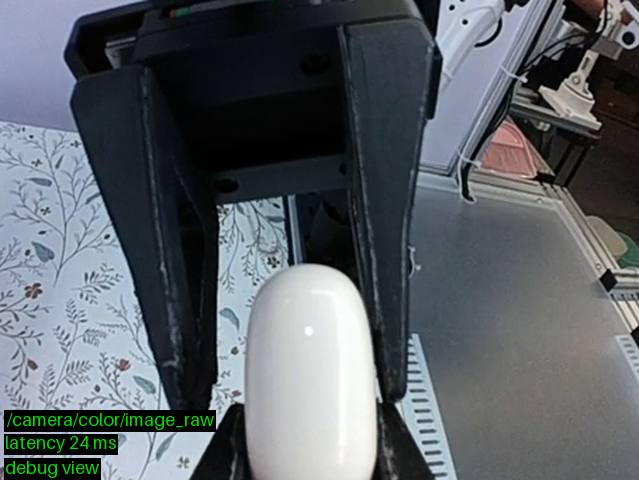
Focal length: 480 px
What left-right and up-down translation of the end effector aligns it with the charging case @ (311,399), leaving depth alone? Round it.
right 0 inches / up 1 inch

